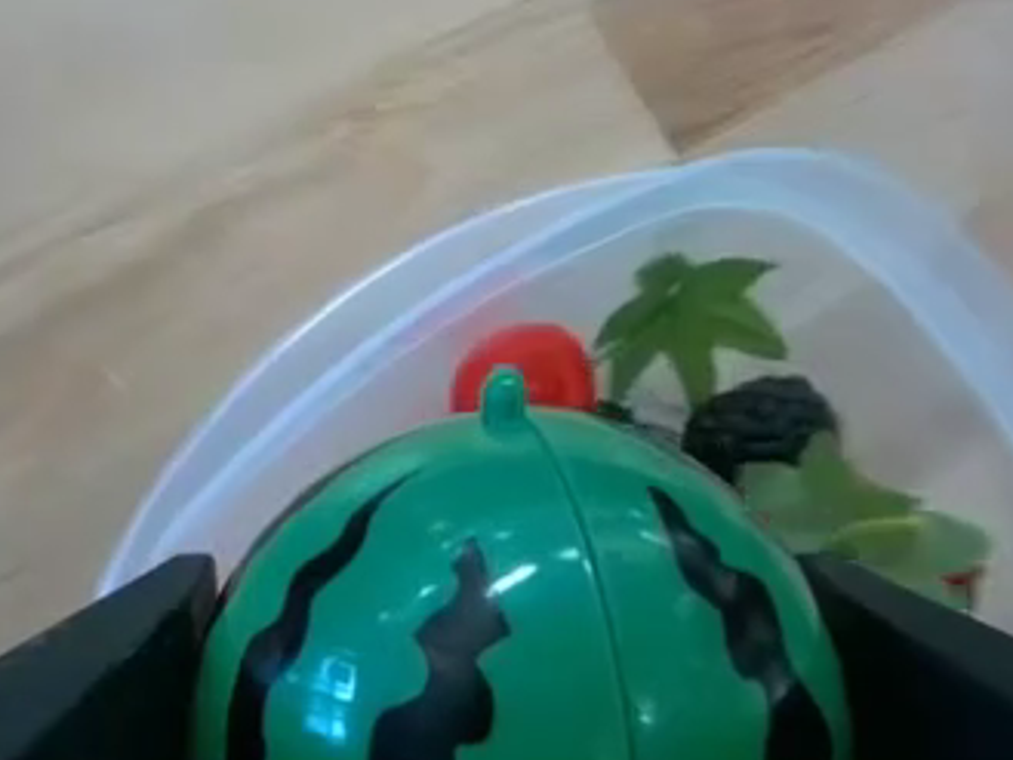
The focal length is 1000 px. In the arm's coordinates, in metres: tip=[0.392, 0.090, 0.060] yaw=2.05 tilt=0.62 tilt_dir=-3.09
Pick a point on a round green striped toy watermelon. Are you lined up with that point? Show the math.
Round green striped toy watermelon: pixel (524, 718)
Spot straight below the gripper: (525, 608)
Gap right in the image: about -0.013 m
Gap up in the image: about -0.009 m
Image right, in the arm's axes = (cos(yaw), sin(yaw)) = (cos(2.05), sin(2.05)) = (-0.461, 0.887)
Image up, in the arm's axes = (-sin(yaw), cos(yaw)) = (-0.887, -0.461)
Move = gap right * image right + gap up * image up = -0.013 * (-0.461, 0.887) + (-0.009) * (-0.887, -0.461) = (0.014, -0.007) m
New position = tip + move = (0.392, 0.090) + (0.014, -0.007) = (0.406, 0.083) m
Length of the move = sqrt(0.014^2 + (-0.007)^2) = 0.016 m
Lined up (within 0.02 m)? 0.016 < 0.02, so yes
